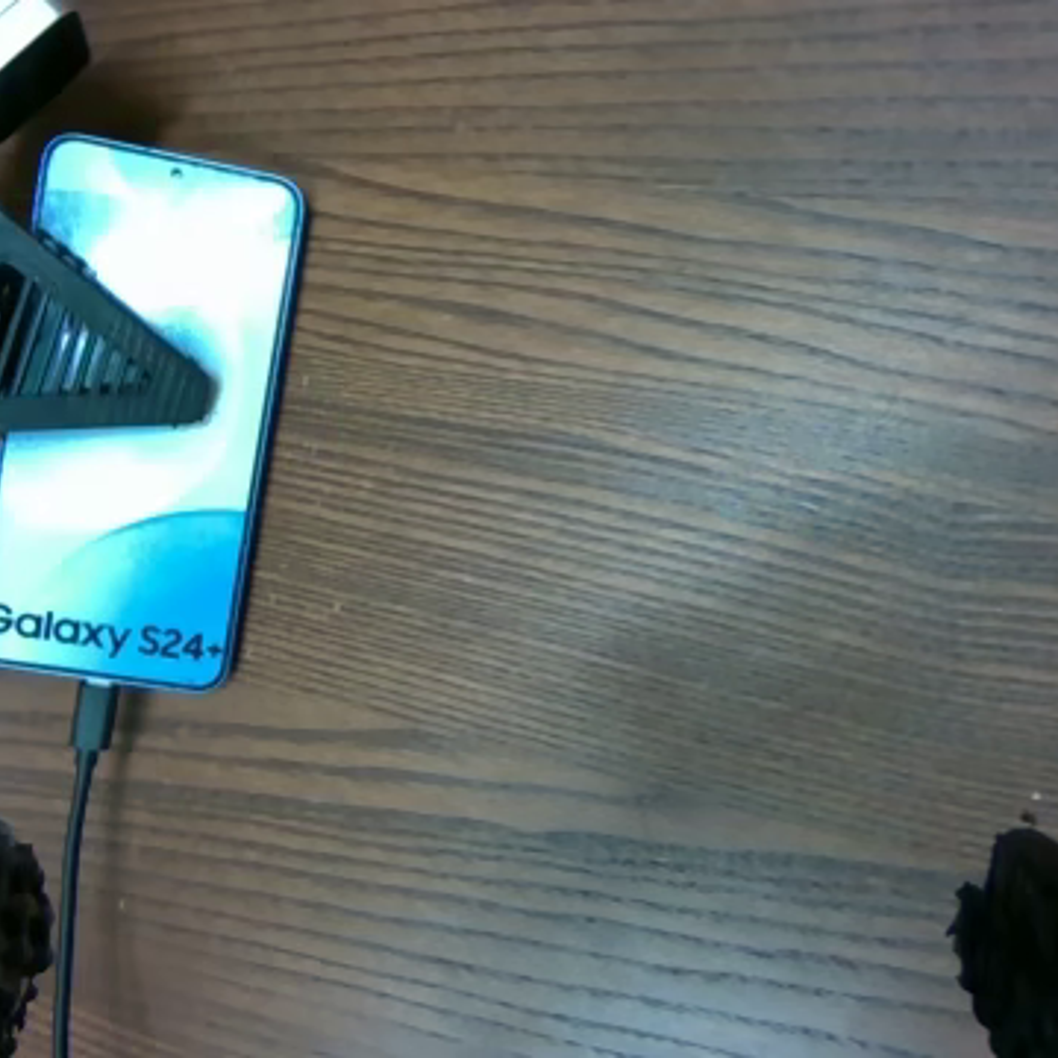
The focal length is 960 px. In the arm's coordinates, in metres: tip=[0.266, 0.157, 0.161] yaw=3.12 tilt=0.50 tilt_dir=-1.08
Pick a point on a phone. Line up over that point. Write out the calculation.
Phone: pixel (124, 504)
Where the gripper would land: (686, 653)
Offset right in the image ~ -0.166 m
Offset up in the image ~ 0.040 m
Image right, in the arm's axes = (cos(yaw), sin(yaw)) = (cos(3.12), sin(3.12)) = (-1.000, 0.022)
Image up, in the arm's axes = (-sin(yaw), cos(yaw)) = (-0.022, -1.000)
Move = offset right * image right + offset up * image up = -0.166 * (-1.000, 0.022) + 0.040 * (-0.022, -1.000) = (0.165, -0.044) m
Target = tip + move = (0.266, 0.157) + (0.165, -0.044) = (0.431, 0.113) m
Length of the move = sqrt(0.165**2 + (-0.044)**2) = 0.171 m
Already lined up (within 0.02 m)? 0.171 >= 0.02, so no
